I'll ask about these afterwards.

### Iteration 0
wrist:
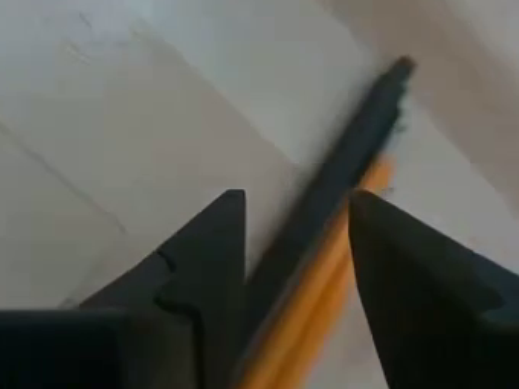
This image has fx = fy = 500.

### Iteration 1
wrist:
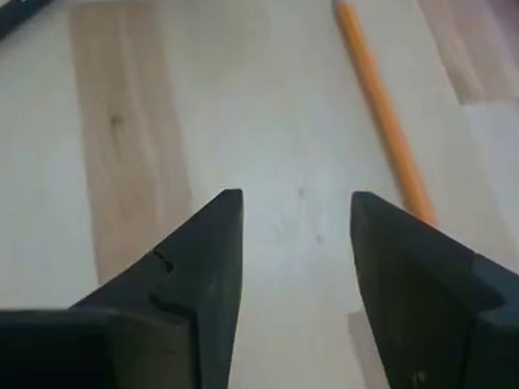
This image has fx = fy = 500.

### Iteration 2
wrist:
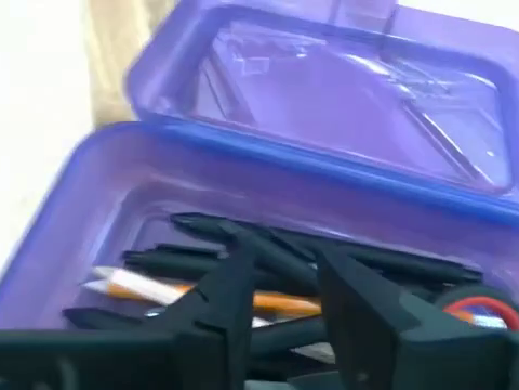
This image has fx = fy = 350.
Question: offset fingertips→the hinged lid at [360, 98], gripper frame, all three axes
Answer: right 0.055 metres, up 0.037 metres, forward 0.128 metres

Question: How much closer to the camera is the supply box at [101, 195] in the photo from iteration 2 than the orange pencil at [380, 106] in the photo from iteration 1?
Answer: 0.050 metres

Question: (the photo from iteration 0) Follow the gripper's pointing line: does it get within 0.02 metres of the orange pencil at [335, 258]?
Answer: no

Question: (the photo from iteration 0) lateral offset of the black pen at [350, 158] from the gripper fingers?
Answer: right 0.019 metres

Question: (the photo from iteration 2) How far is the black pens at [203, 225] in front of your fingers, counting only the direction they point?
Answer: 0.057 metres

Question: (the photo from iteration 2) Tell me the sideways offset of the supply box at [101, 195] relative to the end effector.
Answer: left 0.090 metres

